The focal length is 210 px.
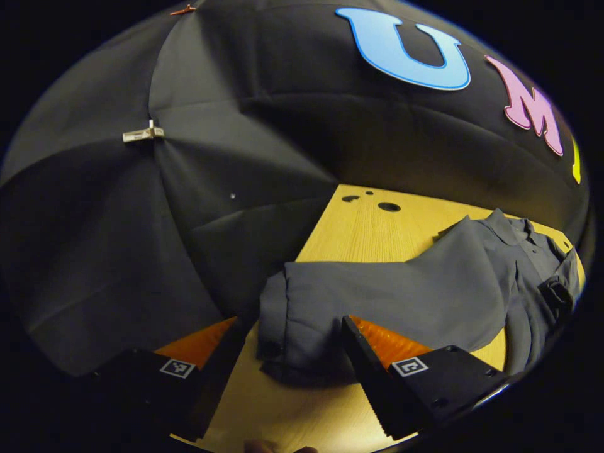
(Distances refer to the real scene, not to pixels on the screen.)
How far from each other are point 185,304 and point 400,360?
54.6 centimetres

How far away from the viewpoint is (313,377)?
0.107 m

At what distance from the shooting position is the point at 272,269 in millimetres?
603

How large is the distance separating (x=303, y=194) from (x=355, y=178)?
15.8cm

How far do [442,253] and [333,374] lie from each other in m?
0.218

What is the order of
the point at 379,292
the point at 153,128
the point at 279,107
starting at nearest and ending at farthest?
1. the point at 379,292
2. the point at 153,128
3. the point at 279,107

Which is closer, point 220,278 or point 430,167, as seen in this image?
point 430,167

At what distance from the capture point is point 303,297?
6.44 inches

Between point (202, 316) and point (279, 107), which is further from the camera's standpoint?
point (202, 316)

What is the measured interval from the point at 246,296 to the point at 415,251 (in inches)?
20.85

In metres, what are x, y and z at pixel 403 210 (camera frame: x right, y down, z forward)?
(0.225, -0.041, 0.405)

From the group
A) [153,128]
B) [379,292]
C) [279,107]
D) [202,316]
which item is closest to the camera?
[379,292]

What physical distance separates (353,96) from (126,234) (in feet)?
1.967

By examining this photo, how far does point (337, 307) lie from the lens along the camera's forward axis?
15.8 centimetres

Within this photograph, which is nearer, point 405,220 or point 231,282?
point 405,220

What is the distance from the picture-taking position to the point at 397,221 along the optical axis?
35.6 centimetres

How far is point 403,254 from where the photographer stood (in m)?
0.264

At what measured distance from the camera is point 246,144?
0.449 meters

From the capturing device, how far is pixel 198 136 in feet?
1.273

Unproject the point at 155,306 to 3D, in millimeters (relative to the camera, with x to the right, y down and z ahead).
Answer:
(-349, 216, 354)

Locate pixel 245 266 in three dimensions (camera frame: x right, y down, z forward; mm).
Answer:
(-164, 132, 561)

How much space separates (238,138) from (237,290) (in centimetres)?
49.6

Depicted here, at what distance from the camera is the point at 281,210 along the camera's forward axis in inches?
21.50
